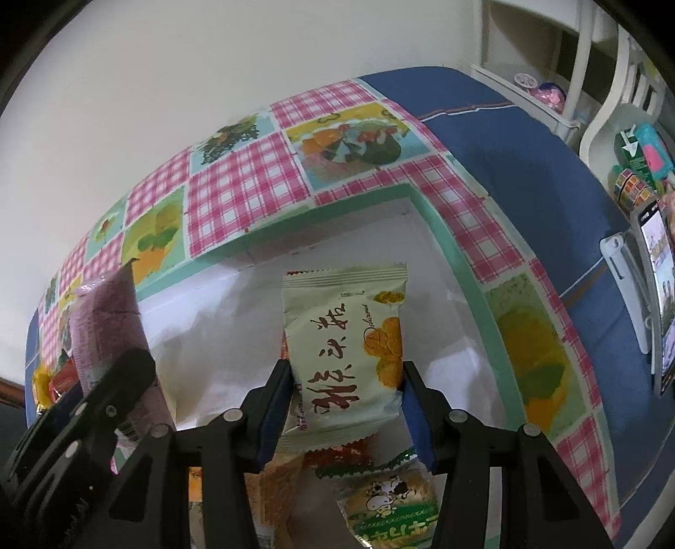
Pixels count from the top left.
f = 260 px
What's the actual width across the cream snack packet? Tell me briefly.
The cream snack packet is approximately 5.0 centimeters in width.

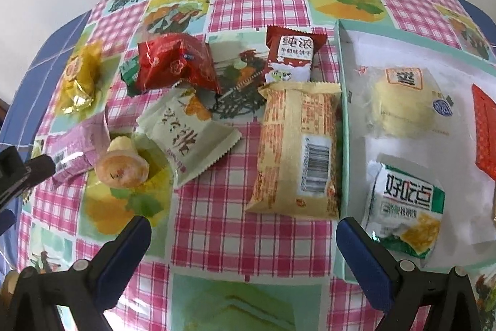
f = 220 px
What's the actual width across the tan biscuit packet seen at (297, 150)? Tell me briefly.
The tan biscuit packet seen at (297, 150) is approximately 5.6 centimeters in width.

